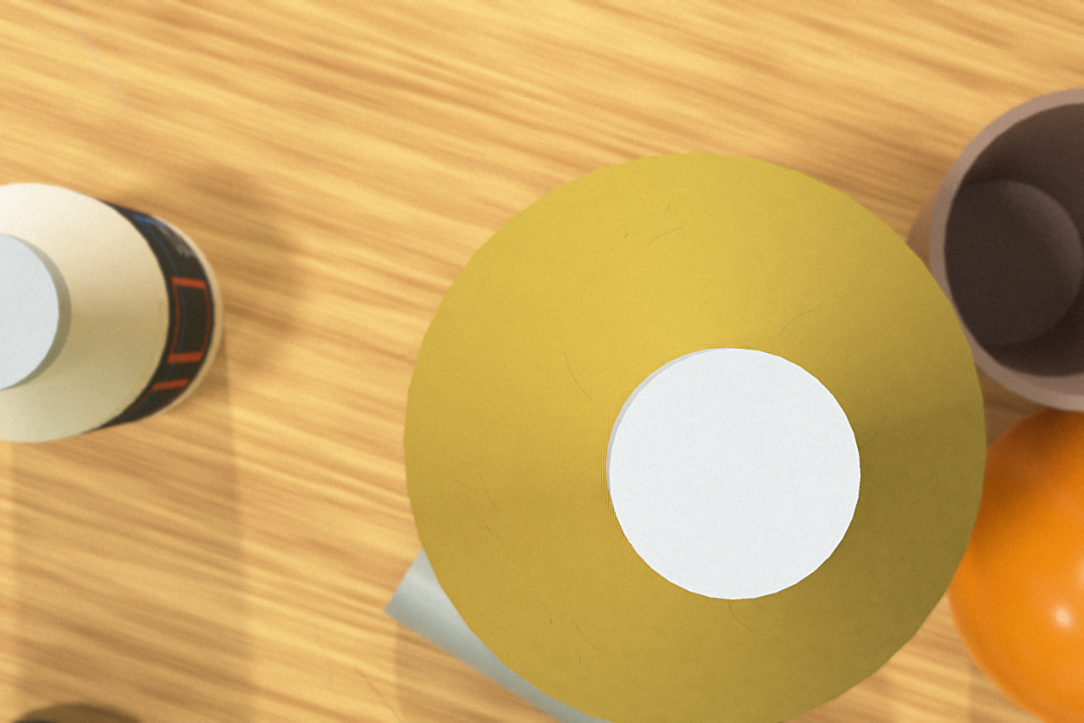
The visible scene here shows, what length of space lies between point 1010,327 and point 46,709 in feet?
0.83

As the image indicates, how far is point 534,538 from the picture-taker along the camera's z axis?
0.34 m

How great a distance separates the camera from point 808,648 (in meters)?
0.35

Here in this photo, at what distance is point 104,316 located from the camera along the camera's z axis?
489 millimetres

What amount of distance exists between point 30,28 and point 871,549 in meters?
0.33

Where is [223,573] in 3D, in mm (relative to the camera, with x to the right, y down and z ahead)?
(-78, 52, 611)

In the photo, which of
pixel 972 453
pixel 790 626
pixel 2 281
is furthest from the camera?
pixel 2 281

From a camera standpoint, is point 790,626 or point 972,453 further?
point 972,453

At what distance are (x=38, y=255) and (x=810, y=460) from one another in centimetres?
20.9

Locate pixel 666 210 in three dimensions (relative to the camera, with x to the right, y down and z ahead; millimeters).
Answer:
(18, -22, 360)

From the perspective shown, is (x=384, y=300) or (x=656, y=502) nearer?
(x=656, y=502)

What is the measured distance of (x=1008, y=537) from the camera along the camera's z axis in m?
0.55

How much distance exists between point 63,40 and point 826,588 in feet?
1.08

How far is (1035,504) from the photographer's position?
54.7cm

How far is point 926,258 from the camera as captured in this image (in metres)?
0.52

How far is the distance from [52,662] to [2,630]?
0.01 m

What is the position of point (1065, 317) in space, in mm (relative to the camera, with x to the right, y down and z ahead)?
(126, -10, 603)

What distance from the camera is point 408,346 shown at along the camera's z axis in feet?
2.00

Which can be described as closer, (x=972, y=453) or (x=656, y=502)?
(x=656, y=502)

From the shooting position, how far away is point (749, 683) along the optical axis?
0.36 m

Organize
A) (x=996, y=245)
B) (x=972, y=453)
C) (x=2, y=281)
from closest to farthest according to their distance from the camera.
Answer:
(x=972, y=453) → (x=2, y=281) → (x=996, y=245)

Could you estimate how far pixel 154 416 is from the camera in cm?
61.0
